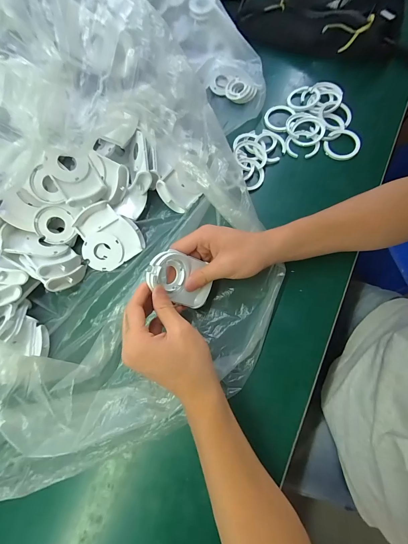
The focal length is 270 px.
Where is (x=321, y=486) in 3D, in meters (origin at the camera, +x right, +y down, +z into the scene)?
(0.183, 0.335, 0.415)

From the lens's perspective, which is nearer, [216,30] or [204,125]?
[204,125]

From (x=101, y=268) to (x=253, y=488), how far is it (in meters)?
0.308

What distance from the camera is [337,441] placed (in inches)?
16.23

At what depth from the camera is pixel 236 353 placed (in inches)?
12.28

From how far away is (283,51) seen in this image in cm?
48.9

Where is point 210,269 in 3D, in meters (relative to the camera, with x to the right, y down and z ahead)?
(0.007, -0.002, 0.301)

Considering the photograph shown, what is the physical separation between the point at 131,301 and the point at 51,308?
172mm

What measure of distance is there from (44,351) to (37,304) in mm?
71

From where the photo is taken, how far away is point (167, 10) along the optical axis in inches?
18.54

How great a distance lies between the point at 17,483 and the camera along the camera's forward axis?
299 millimetres

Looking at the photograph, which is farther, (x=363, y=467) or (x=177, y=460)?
(x=363, y=467)

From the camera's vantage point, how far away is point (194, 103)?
38.0cm

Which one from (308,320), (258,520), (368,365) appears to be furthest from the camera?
(368,365)

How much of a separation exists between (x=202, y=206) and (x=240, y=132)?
159 mm

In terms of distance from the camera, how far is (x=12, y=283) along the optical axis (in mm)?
343

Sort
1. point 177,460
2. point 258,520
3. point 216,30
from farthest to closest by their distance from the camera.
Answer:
point 216,30 > point 177,460 > point 258,520

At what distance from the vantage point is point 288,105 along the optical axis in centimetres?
44.0

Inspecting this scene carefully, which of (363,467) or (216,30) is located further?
(216,30)

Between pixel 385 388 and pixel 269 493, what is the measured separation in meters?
0.247

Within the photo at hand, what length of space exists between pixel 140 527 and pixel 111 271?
0.293 m

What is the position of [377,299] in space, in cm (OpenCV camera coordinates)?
(31.9, 5.2, 48.9)

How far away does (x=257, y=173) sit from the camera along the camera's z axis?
0.413 meters
